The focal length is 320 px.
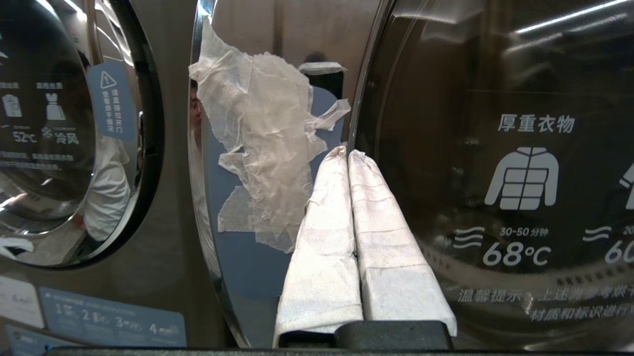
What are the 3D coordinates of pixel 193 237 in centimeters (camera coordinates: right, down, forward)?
(-18.1, 8.1, 46.8)

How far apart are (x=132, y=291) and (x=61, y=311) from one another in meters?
0.158

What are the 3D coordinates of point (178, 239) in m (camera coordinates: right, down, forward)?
(-0.203, 0.084, 0.467)

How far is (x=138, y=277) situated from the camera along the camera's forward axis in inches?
19.32

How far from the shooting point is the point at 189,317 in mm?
498

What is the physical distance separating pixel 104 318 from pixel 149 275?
0.134 m

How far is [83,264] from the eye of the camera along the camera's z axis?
0.504 metres

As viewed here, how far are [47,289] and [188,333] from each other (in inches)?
10.15

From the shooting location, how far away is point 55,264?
51.3cm

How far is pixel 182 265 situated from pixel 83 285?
0.616 ft

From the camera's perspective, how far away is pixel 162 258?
476mm

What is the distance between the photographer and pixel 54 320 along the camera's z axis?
548mm

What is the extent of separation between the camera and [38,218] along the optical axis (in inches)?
19.99

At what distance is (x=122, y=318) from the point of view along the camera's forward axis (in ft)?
1.700

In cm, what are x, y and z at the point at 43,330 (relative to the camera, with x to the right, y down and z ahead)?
(-48.0, 26.0, 55.9)

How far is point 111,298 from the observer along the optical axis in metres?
0.513
